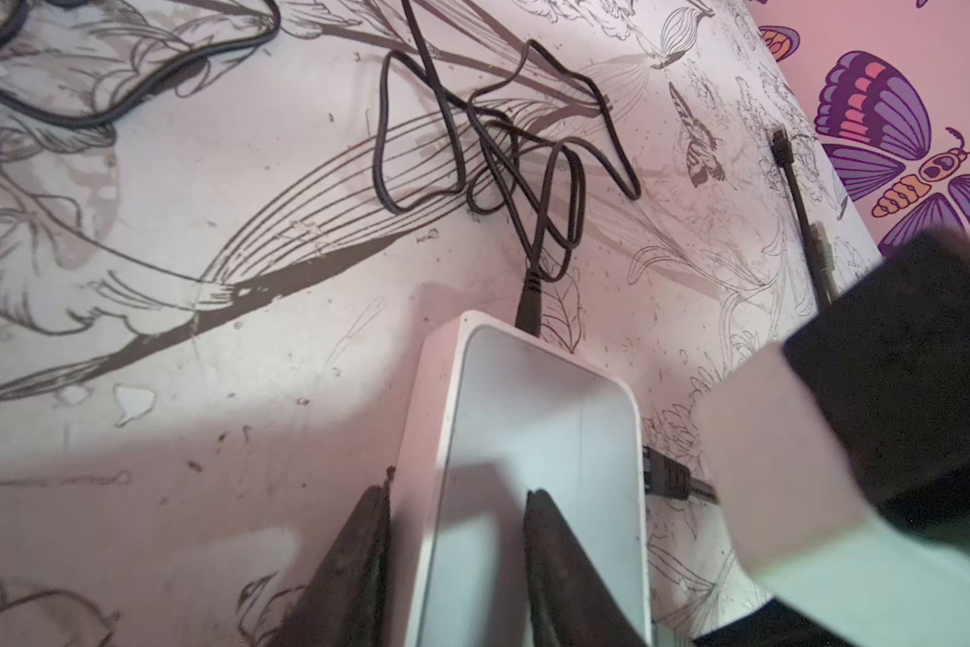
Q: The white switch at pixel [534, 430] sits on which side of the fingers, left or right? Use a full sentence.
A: Relative to the end effector, the white switch at pixel [534, 430] falls on the right.
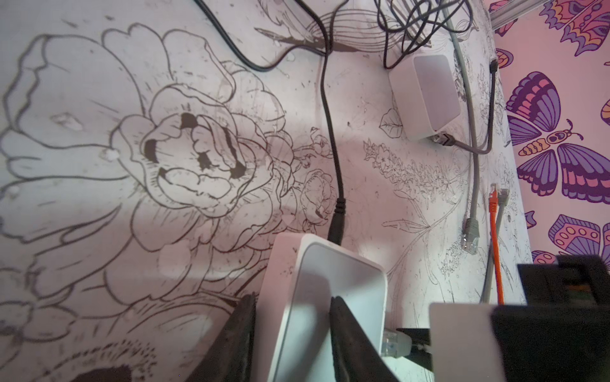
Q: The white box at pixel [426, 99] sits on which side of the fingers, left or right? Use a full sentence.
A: Relative to the end effector, the white box at pixel [426, 99] falls on the right.
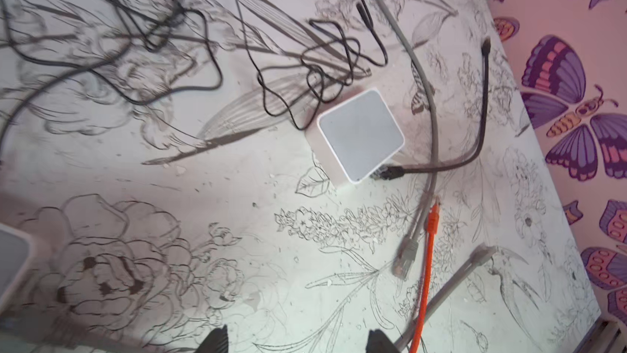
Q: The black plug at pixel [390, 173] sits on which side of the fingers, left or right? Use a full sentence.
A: Relative to the end effector, the black plug at pixel [390, 173] falls on the right.
